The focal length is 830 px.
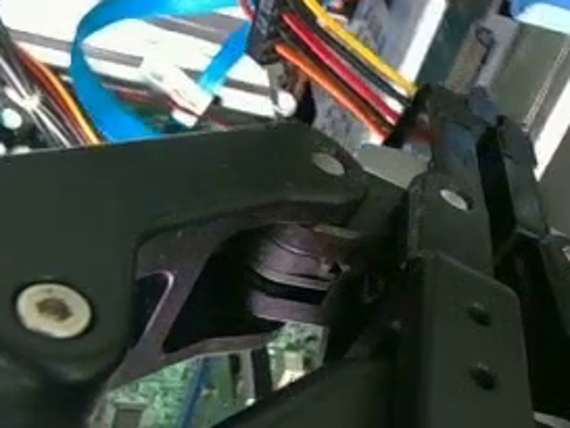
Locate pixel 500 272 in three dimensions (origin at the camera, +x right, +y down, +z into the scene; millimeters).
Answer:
(33, 9, 125)

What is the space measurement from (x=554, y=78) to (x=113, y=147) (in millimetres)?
126

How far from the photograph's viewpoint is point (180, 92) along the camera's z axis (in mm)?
282

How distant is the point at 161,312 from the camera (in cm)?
9.8

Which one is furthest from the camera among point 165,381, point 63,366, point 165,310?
point 165,381

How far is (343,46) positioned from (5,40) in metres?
0.136

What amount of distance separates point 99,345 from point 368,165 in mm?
65

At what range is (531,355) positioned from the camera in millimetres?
110

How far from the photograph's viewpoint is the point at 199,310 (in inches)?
4.24

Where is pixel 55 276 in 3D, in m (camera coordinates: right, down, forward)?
(-0.020, 0.005, 0.076)

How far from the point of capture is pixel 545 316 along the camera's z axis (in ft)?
0.356

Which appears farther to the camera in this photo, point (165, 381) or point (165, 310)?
point (165, 381)

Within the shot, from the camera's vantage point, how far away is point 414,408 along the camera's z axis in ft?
0.244

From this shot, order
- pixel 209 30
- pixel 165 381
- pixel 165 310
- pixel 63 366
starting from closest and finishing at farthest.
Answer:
1. pixel 63 366
2. pixel 165 310
3. pixel 209 30
4. pixel 165 381

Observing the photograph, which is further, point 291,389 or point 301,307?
point 301,307

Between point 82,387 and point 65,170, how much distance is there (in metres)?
0.027

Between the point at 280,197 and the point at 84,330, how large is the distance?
0.035m

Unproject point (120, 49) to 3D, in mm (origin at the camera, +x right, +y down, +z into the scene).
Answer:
(-64, -65, 339)

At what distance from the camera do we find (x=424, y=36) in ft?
0.603

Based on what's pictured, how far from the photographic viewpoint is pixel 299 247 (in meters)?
0.111

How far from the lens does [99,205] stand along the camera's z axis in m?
0.087

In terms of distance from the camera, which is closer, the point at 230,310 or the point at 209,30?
the point at 230,310
